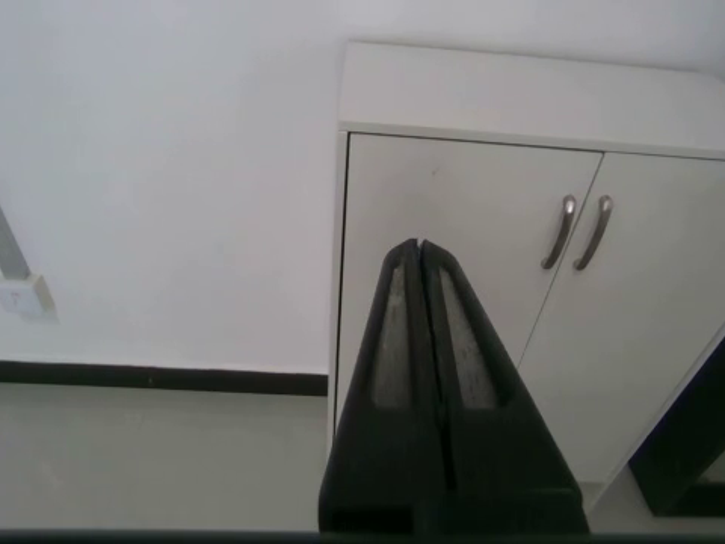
I need the actual distance from the spot at [576, 219] to the spot at [252, 499], not the on-screen one.
=> around 20.4 inches
How far away from the viewer does the spot at [252, 53] sit?
=> around 17.8 inches
Which lies at the greater depth: the spot at [20, 44] or the spot at [464, 100]?
=> the spot at [20, 44]
Next: the spot at [576, 219] or the spot at [129, 342], which is closer to the camera?
=> the spot at [576, 219]
How far is the spot at [129, 342] to the spot at [639, 147]?
=> around 25.1 inches
distance the spot at [20, 44] and the spot at [252, 53]
=> around 8.0 inches
Please report the distance between the lens and the spot at [252, 499].
=> around 24.7 inches
Camera distance of the spot at [639, 147]?
=> around 12.1 inches
